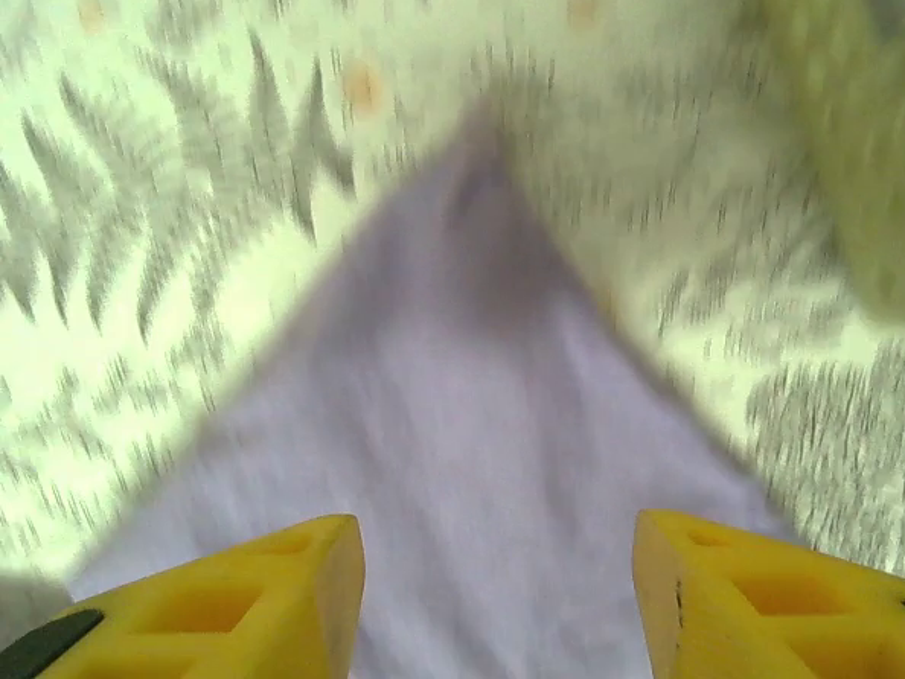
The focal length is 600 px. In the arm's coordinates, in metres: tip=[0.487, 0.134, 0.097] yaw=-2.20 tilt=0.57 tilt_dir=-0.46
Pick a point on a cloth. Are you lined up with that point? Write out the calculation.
Cloth: at (451, 398)
Going straight down, the gripper lands at: (528, 467)
Error right in the picture ≈ -0.023 m
Error up in the picture ≈ 0.022 m
Picture right, in the arm's axes = (cos(yaw), sin(yaw)) = (cos(-2.20), sin(-2.20)) = (-0.589, -0.808)
Picture up, in the arm's axes = (-sin(yaw), cos(yaw)) = (0.808, -0.589)
Move = error right × picture right + error up × picture up = -0.023 × (-0.589, -0.808) + 0.022 × (0.808, -0.589) = (0.031, 0.006) m
New position = tip + move = (0.487, 0.134) + (0.031, 0.006) = (0.518, 0.140) m
Distance to move = √(0.031² + 0.006²) = 0.032 m
Lined up (within 0.02 m)? 0.032 ≥ 0.02, so no
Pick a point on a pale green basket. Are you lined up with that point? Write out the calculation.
Pale green basket: at (872, 25)
Going straight down, the gripper lands at: (528, 467)
Error right in the picture ≈ 0.079 m
Error up in the picture ≈ 0.100 m
Picture right, in the arm's axes = (cos(yaw), sin(yaw)) = (cos(-2.20), sin(-2.20)) = (-0.589, -0.808)
Picture up, in the arm's axes = (-sin(yaw), cos(yaw)) = (0.808, -0.589)
Move = error right × picture right + error up × picture up = 0.079 × (-0.589, -0.808) + 0.100 × (0.808, -0.589) = (0.034, -0.123) m
New position = tip + move = (0.487, 0.134) + (0.034, -0.123) = (0.521, 0.011) m
Distance to move = √(0.034² + (-0.123)²) = 0.128 m
Lined up (within 0.02 m)? 0.128 ≥ 0.02, so no
